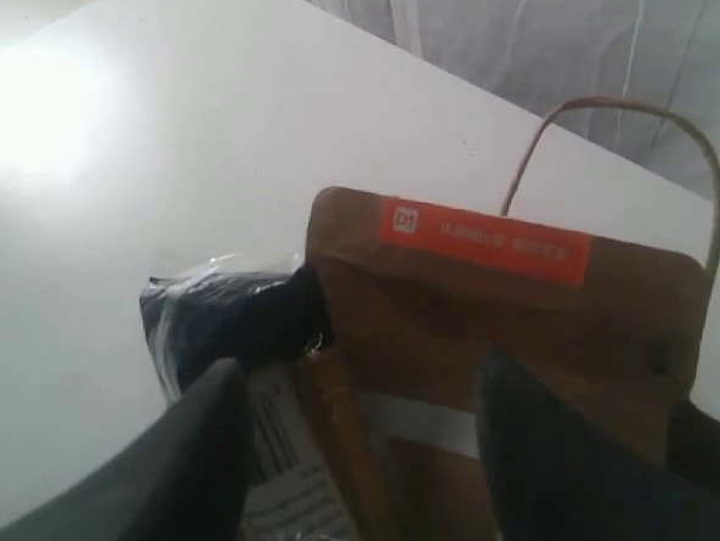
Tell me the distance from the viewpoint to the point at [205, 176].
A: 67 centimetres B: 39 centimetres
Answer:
A
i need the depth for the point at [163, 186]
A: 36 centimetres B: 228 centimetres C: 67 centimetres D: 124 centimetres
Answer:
C
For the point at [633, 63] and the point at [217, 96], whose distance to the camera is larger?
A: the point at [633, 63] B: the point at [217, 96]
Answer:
B
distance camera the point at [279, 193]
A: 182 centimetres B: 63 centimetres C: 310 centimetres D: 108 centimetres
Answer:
B
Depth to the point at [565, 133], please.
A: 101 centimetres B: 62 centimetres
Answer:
B
